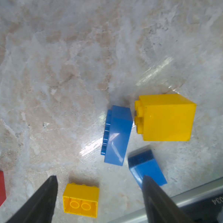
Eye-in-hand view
Q1. What distance lies between the yellow cube located at <166, 117> and the tips of the gripper? No need to be exact.
A1. About 3 in

Q2. Determine whether the gripper is lined up with the yellow brick located at <80, 199> to a tolerance of 1.6 in. Write 1 for yes and 0 for no.
A2. 0

Q3. Please say if the blue brick located at <116, 135> is on the left or right of the tool.
A3. Right

Q4. tell me up or down in the wrist image to point at the blue brick located at <116, 135>
A4. Up

